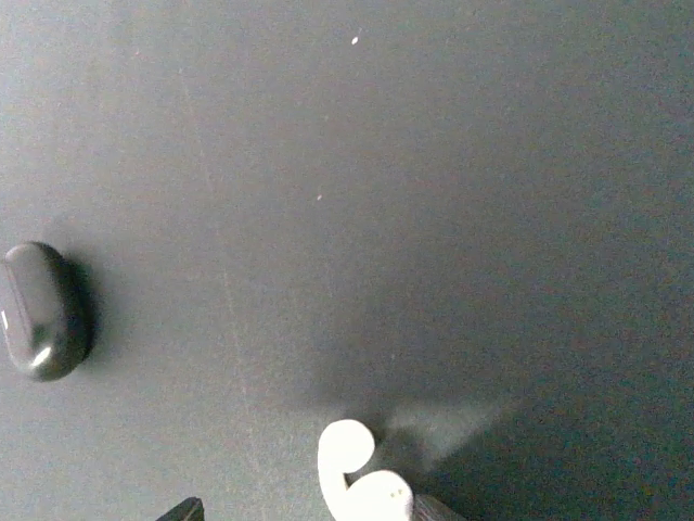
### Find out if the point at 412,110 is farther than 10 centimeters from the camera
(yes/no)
yes

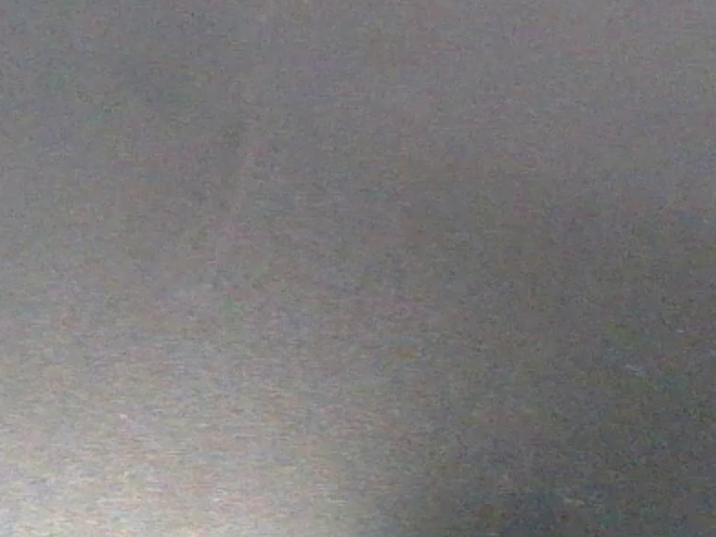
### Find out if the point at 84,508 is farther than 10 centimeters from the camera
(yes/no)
yes

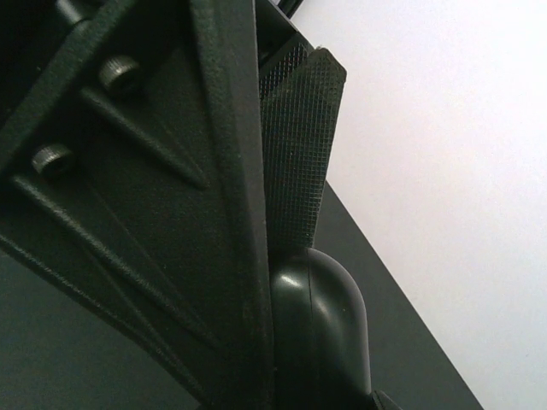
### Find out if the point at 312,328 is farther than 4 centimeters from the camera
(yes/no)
yes

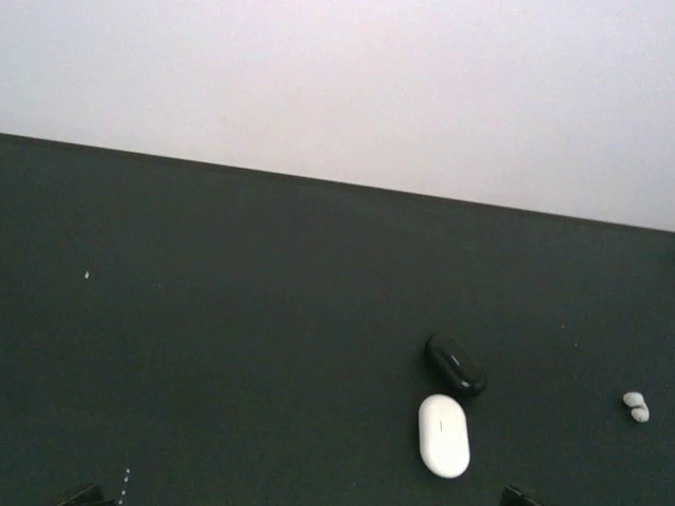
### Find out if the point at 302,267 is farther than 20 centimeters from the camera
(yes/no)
yes

